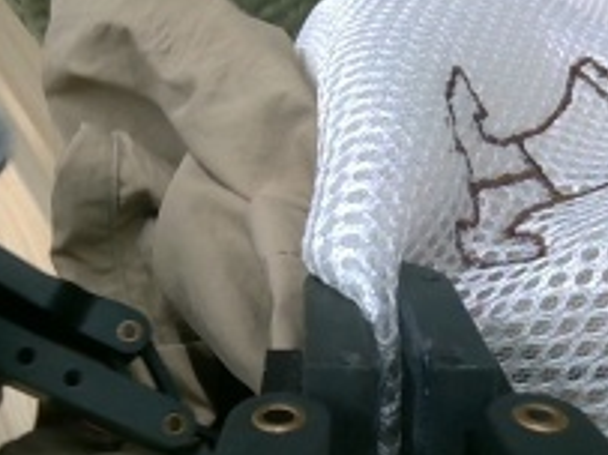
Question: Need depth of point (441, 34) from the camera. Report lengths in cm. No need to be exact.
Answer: ~15 centimetres

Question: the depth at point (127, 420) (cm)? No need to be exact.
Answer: ~13 centimetres

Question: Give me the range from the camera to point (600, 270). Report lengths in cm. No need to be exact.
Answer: ~10 centimetres

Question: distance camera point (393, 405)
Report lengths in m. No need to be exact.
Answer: ~0.09 metres

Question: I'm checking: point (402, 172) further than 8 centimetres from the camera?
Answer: yes

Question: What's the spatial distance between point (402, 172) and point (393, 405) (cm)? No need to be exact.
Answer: ~4 centimetres

